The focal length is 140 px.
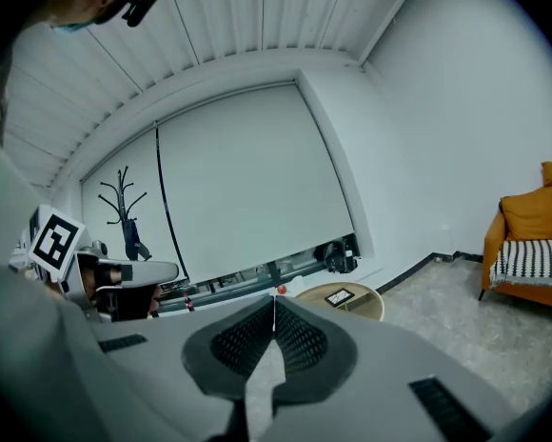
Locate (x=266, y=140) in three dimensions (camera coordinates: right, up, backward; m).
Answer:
(-0.090, 0.789, -1.314)

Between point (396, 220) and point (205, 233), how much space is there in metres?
1.824

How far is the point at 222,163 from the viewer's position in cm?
127.6

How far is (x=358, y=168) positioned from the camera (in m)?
1.151

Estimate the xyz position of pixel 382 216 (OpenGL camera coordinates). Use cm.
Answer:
(97.5, 4.8, -114.6)

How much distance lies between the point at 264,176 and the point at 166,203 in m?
1.010

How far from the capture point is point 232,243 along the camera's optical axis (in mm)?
1246

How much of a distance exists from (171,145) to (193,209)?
30.83 inches

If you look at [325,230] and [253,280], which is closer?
[325,230]

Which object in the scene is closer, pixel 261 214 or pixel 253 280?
pixel 261 214

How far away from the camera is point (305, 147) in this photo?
4.382 ft

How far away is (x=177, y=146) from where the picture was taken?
4.132 feet

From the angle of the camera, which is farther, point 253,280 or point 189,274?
point 253,280

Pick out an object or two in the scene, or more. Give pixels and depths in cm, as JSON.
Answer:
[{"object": "table", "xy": [371, 306], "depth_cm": 60.4}]

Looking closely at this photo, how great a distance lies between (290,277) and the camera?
4.580 ft

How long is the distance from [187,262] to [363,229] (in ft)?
5.503

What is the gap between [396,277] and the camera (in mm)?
1155

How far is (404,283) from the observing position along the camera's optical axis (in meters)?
1.122
